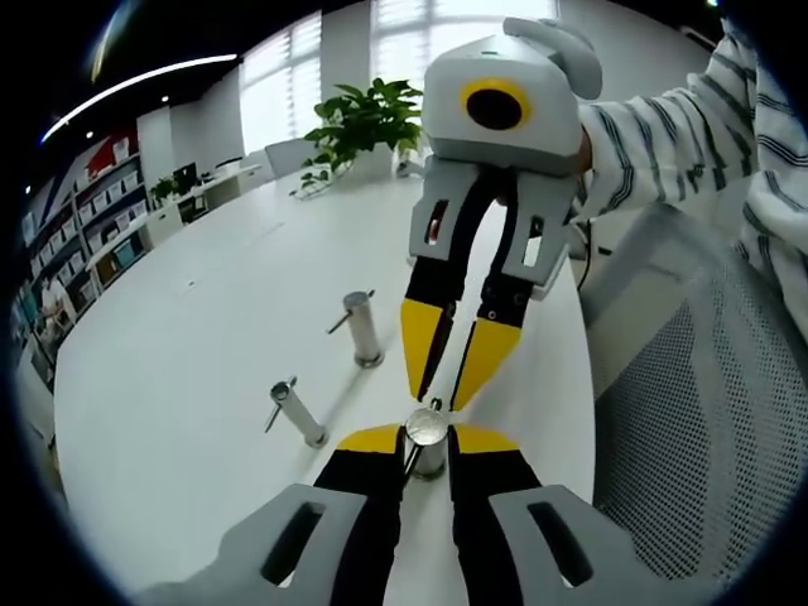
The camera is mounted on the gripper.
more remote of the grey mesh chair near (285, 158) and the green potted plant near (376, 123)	grey mesh chair
